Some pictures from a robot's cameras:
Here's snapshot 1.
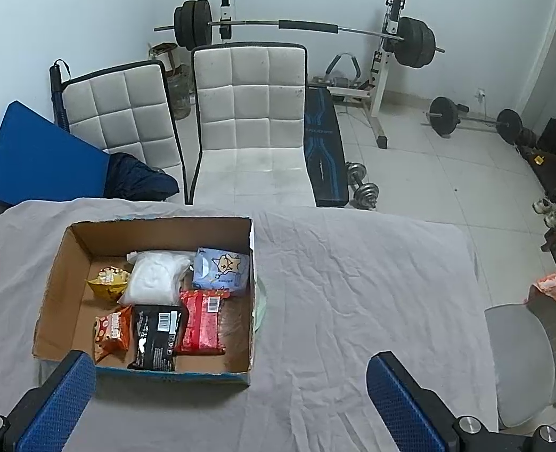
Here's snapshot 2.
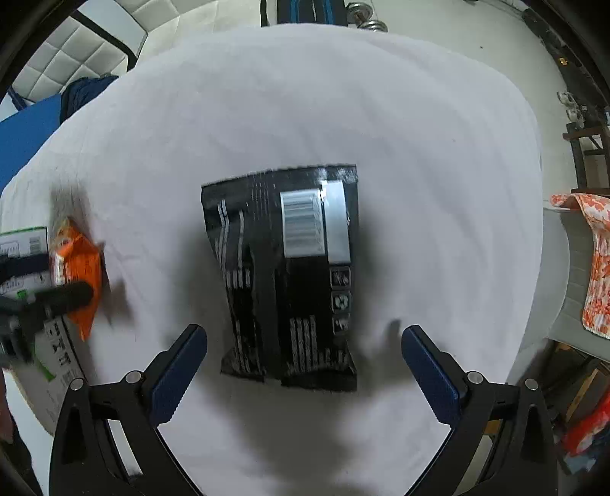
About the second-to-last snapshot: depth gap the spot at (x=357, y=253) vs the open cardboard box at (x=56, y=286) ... 177mm.
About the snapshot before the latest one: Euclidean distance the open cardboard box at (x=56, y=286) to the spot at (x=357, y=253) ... 558mm.
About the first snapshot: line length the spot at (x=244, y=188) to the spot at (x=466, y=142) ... 2044mm.
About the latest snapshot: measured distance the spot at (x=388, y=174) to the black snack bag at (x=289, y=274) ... 69mm.
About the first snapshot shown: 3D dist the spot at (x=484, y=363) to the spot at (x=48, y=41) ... 1492mm.
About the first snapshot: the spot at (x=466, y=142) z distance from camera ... 2248mm.
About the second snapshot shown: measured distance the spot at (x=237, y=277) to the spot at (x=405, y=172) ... 98mm.
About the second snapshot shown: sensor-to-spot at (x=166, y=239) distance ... 124mm.
